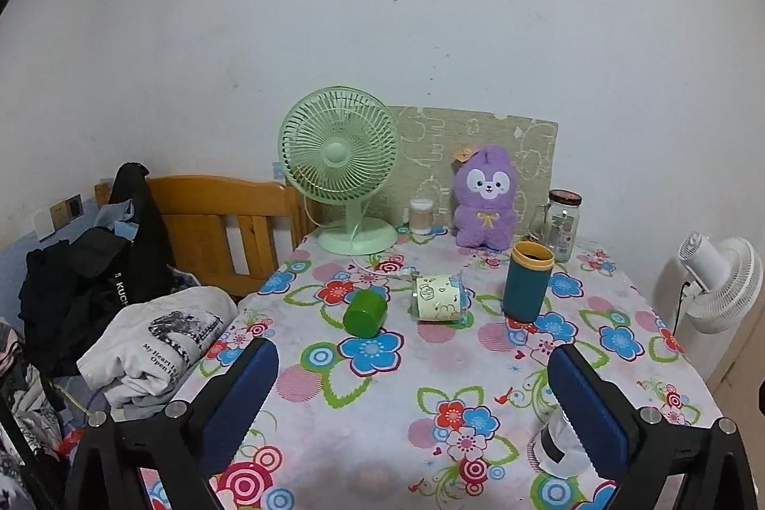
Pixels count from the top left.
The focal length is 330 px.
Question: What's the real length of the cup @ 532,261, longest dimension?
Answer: The actual length of the cup @ 532,261 is close to 11.8 centimetres.

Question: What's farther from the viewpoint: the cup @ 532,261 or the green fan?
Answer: In terms of distance to the camera, between the cup @ 532,261 and the green fan the larger belongs to the green fan.

